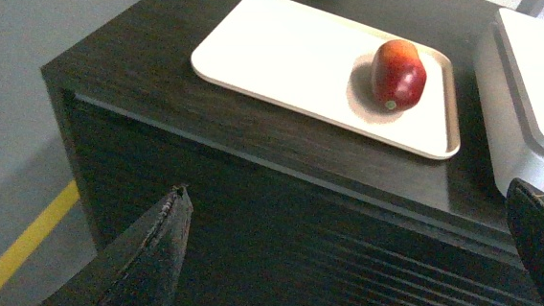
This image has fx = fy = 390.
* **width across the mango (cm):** 6
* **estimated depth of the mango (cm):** 40
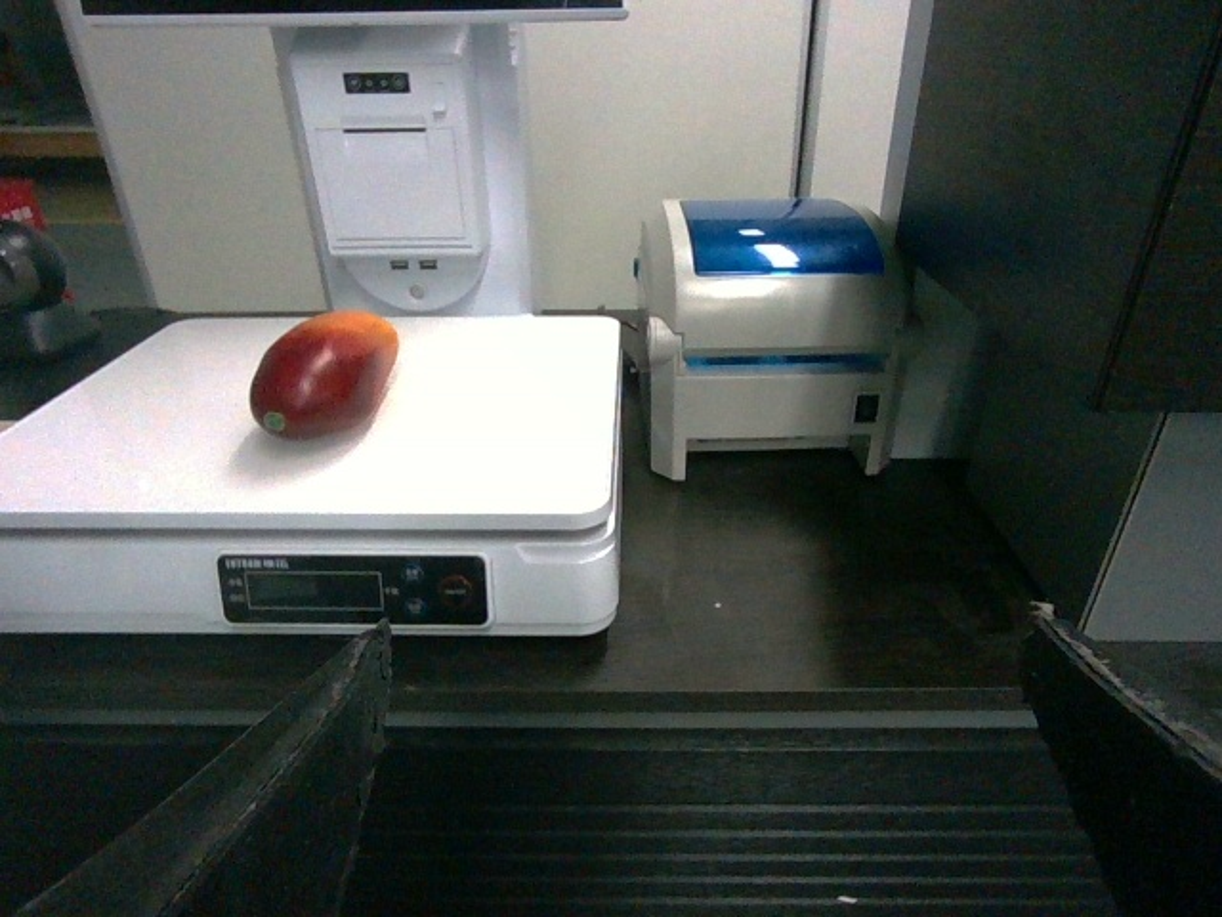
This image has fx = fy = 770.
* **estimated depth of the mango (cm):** 39
